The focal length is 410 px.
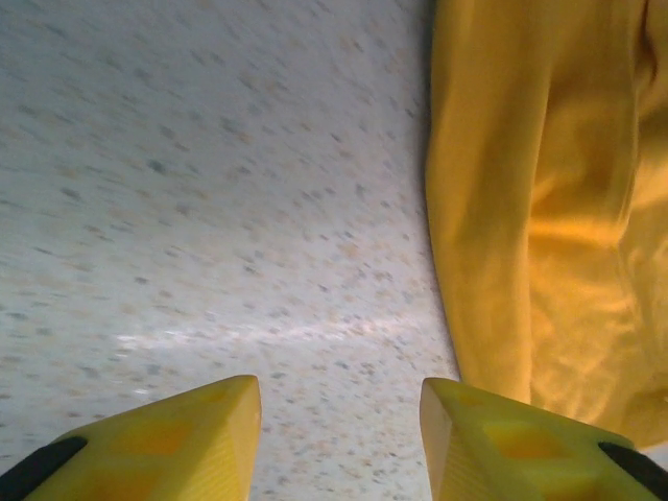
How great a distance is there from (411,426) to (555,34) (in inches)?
7.13

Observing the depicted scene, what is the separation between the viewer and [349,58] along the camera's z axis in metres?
0.145

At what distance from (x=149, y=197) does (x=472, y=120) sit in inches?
4.81

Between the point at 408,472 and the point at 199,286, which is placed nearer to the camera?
the point at 199,286

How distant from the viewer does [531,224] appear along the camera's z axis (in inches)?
7.11

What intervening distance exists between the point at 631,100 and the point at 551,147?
0.135 ft

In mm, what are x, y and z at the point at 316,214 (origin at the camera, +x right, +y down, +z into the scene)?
(-7, -13, 155)

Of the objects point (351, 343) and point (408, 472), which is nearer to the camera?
point (351, 343)

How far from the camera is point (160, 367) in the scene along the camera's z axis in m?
0.151

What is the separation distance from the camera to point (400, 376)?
0.609 ft

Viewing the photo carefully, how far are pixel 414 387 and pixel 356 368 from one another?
0.109 ft

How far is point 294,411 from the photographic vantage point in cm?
17.3

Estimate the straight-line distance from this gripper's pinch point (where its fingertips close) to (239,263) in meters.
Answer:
0.074

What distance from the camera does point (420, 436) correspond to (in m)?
0.198

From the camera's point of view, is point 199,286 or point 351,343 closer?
point 199,286

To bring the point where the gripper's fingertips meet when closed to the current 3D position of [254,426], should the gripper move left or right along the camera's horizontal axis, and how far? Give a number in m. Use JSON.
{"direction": "left", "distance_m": 0.019}

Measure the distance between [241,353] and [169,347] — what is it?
0.027m

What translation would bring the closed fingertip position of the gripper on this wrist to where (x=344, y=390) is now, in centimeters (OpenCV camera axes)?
(0.4, 2.8, 8.5)

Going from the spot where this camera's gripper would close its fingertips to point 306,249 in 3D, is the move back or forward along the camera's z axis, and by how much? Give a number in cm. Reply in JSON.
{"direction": "forward", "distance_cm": 6.4}

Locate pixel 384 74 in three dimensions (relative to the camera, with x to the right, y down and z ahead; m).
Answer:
(0.019, -0.065, 0.150)

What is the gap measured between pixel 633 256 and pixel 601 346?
0.164ft

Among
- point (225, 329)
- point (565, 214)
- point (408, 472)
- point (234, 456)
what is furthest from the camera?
point (408, 472)

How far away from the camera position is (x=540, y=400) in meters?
0.212

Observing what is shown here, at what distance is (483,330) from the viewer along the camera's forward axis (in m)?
0.177

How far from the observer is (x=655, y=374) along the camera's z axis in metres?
0.230

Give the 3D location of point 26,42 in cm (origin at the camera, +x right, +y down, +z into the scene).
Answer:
(-8.9, -6.0, 11.6)

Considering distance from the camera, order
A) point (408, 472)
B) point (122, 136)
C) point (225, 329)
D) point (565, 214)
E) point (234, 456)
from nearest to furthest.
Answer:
1. point (234, 456)
2. point (122, 136)
3. point (225, 329)
4. point (565, 214)
5. point (408, 472)
